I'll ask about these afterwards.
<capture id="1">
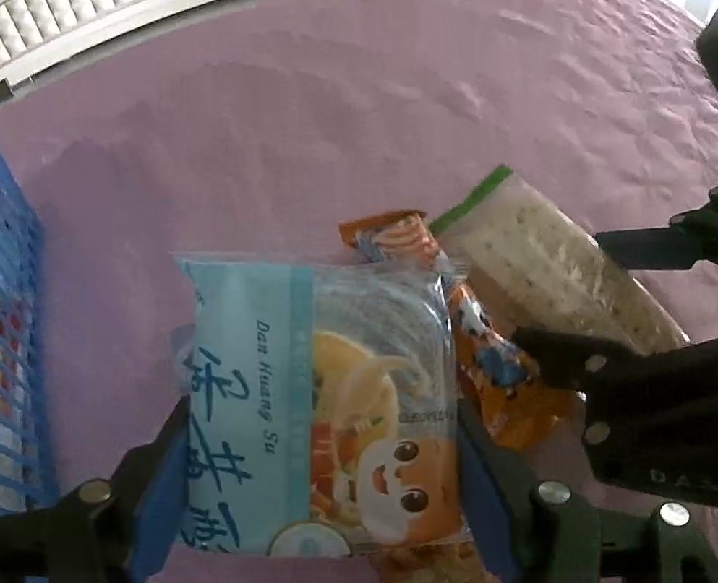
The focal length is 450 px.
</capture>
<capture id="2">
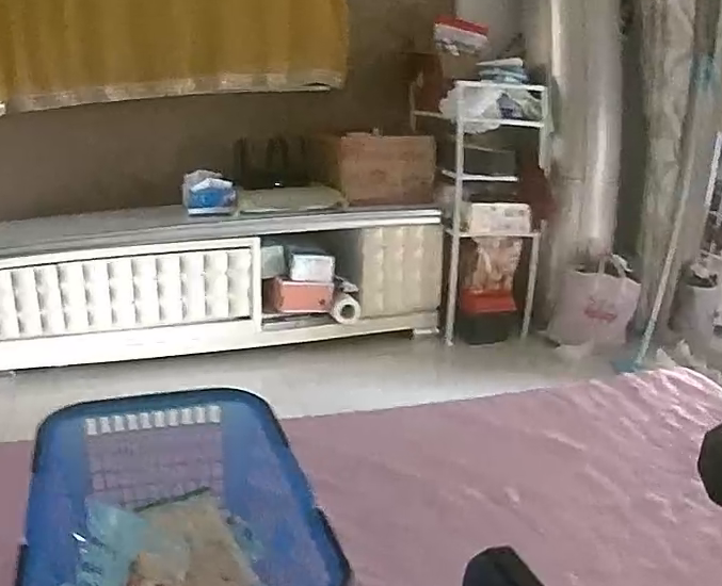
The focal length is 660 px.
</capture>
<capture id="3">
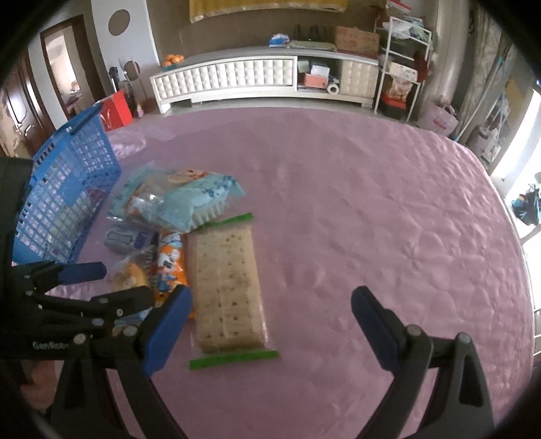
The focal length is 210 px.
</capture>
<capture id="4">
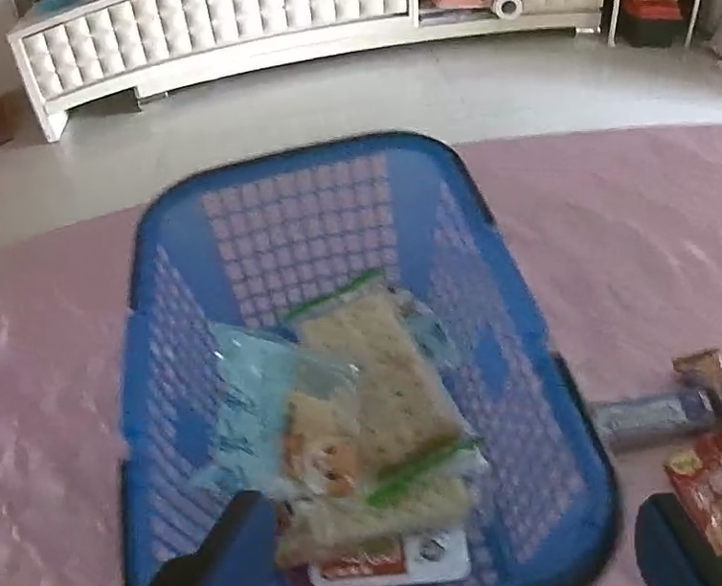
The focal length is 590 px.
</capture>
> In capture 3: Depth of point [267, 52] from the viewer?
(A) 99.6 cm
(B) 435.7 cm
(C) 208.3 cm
(A)
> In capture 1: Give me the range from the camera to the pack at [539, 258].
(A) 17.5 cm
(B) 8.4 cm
(A)
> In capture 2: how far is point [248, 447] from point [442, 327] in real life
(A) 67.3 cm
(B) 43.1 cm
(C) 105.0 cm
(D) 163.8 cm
(D)
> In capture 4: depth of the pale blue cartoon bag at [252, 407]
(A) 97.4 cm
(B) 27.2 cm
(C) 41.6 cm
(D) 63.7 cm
(B)
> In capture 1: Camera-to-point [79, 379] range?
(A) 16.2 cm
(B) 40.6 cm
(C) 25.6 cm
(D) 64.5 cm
(A)
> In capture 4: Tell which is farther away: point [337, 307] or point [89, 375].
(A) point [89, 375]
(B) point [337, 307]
(A)
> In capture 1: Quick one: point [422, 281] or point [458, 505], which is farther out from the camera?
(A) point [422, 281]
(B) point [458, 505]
(A)
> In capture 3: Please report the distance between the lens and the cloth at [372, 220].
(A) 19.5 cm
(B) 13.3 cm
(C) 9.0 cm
(A)
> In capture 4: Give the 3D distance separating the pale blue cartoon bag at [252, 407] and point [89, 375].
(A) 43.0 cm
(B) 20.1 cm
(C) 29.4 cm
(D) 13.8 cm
(B)
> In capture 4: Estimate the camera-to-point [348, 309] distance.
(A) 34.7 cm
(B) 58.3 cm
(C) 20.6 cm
(A)
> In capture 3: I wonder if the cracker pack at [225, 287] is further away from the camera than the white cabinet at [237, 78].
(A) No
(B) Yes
(A)
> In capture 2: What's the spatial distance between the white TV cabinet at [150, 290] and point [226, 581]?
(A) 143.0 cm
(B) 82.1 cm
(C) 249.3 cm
(A)
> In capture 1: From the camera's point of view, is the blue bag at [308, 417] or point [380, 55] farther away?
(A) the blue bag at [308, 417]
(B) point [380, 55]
(B)
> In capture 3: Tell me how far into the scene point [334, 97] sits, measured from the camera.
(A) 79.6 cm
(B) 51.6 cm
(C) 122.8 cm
(C)
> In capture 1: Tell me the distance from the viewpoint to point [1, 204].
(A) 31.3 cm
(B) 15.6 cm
(B)
